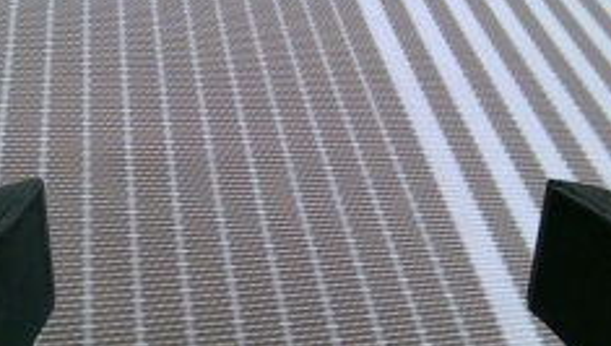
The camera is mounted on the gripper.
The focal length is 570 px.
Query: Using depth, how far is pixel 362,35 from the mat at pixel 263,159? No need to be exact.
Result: About 8 cm
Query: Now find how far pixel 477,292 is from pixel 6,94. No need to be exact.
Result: About 16 cm
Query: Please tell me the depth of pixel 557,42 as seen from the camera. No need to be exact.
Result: About 27 cm
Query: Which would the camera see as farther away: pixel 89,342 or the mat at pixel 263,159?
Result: The mat at pixel 263,159
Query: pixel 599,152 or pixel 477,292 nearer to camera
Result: Pixel 477,292
